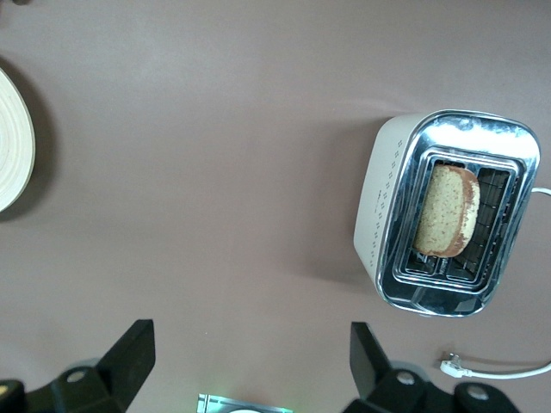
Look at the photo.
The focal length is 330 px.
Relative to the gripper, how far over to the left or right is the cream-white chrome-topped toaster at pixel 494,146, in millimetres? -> 255 millimetres right, approximately.
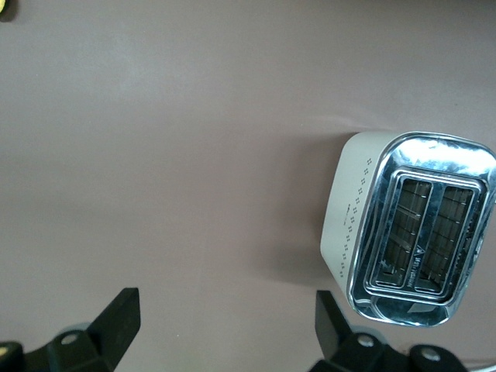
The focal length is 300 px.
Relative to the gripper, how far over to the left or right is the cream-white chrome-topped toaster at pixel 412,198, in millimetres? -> 221 millimetres right, approximately.
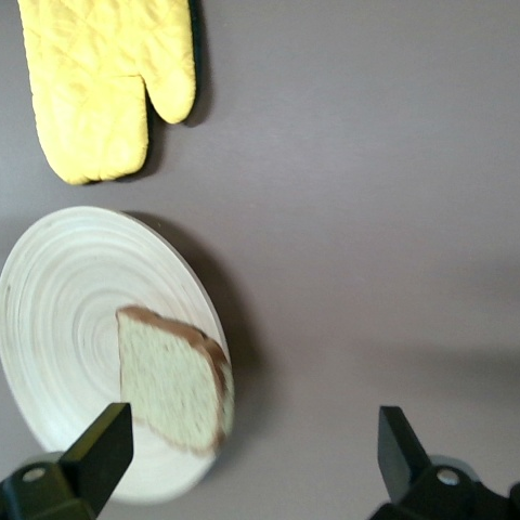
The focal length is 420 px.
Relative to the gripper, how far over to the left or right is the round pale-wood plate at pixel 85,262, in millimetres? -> 183 millimetres left, approximately.
